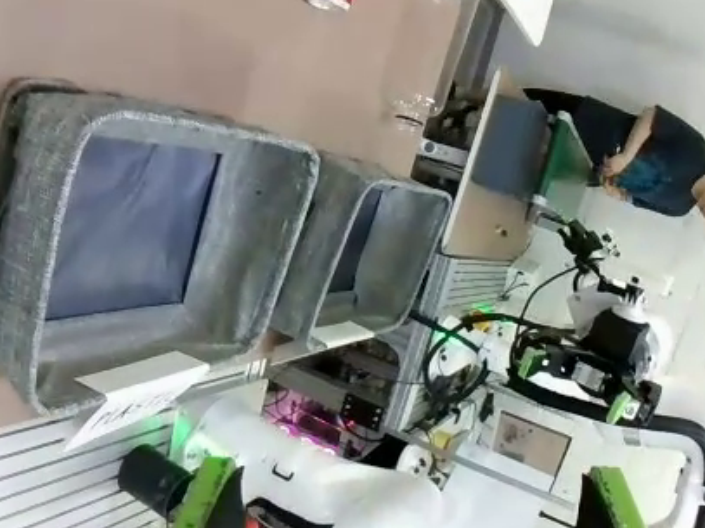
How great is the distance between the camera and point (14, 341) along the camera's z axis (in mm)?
385

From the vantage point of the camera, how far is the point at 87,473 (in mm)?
767

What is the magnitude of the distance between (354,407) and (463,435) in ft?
1.747

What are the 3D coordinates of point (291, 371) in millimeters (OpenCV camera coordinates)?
(-213, 373, 2166)

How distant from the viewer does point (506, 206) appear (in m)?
2.210

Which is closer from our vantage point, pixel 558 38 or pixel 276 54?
pixel 276 54

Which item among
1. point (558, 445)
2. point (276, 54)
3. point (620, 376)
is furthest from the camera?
point (558, 445)

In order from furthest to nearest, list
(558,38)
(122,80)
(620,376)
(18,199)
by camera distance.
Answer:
(558,38)
(620,376)
(122,80)
(18,199)

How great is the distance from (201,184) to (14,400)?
0.885 feet

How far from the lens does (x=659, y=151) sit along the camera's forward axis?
273.6 centimetres

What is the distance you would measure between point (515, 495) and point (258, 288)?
156.8cm

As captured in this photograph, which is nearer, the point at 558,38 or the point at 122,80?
the point at 122,80

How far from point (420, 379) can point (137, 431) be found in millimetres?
1205

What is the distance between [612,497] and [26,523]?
0.792 meters

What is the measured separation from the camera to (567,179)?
2.090 meters

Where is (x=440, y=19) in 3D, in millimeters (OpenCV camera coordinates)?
(138, -392, 948)

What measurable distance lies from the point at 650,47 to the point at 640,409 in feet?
10.231

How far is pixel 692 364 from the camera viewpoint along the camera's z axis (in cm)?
293.1

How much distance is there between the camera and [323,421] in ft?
7.207

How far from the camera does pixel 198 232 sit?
620 mm

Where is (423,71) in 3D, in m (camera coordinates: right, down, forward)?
(0.109, -0.304, 0.954)

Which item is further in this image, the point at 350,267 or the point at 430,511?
the point at 350,267

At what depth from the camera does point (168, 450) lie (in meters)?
0.918
